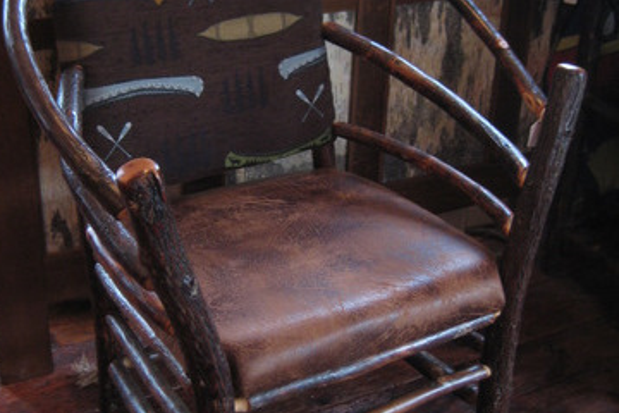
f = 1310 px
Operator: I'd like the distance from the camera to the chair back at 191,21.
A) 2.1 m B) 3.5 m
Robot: A
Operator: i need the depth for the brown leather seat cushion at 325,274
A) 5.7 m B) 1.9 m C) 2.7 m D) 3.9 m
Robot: B
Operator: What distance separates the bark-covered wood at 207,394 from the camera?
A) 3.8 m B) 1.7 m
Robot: B
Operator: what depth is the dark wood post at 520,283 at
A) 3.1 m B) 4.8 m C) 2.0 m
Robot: C
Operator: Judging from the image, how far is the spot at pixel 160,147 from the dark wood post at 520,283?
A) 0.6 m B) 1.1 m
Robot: A
